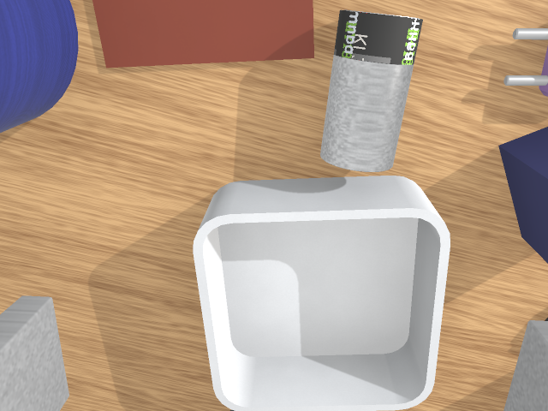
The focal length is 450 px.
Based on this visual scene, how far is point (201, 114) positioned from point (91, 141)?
56 mm

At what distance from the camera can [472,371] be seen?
0.269m

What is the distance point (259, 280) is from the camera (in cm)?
24.5

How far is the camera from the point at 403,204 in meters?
0.188

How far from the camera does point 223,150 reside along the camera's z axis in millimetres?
219

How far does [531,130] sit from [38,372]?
8.58 inches

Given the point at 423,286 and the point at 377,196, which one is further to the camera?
the point at 423,286

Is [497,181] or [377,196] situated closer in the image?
[377,196]

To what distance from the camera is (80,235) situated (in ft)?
0.794

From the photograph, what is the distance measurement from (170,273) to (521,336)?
0.674 ft

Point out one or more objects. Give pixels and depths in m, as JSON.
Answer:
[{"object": "battery", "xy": [368, 89], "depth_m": 0.172}, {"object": "tray", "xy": [322, 293], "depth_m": 0.247}]

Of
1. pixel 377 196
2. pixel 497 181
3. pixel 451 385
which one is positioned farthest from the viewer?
pixel 451 385

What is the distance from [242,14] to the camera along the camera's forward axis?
19.1 centimetres

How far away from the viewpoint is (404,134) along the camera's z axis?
21.2cm

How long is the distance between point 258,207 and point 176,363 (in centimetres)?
13.6

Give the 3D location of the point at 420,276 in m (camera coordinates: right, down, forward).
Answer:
(0.075, 0.036, 0.225)

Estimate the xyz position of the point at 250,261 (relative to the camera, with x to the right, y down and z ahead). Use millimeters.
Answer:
(-12, 30, 241)

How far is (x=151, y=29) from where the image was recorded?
196mm
